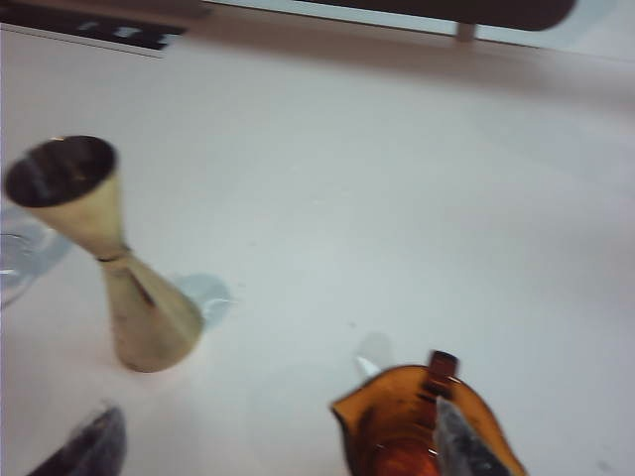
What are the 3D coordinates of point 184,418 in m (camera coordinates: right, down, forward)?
(-0.072, 0.095, 0.235)

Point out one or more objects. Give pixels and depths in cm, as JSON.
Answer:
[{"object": "jigger", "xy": [108, 267], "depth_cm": 21.6}, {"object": "cup", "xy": [396, 426], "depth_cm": 18.9}]

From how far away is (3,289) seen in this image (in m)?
0.291

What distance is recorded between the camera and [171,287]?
0.842 feet

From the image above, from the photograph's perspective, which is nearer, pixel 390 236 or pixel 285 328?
pixel 285 328

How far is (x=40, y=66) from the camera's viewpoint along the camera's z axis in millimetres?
502

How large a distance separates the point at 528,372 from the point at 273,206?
0.202 metres

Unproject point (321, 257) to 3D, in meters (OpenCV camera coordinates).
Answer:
(-0.001, 0.014, 0.306)

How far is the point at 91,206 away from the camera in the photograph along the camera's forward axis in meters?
0.179

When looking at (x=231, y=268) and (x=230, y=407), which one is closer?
(x=230, y=407)

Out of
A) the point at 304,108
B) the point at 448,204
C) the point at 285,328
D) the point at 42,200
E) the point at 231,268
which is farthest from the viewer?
the point at 304,108

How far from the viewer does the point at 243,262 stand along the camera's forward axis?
1.002 ft

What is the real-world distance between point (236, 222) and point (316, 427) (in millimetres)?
159

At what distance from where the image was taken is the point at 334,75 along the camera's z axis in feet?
1.542

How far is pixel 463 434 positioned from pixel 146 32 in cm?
59.8

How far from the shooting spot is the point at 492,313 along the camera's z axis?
0.272 m

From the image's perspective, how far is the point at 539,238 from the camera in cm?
31.2

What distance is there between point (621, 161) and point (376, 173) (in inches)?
7.75
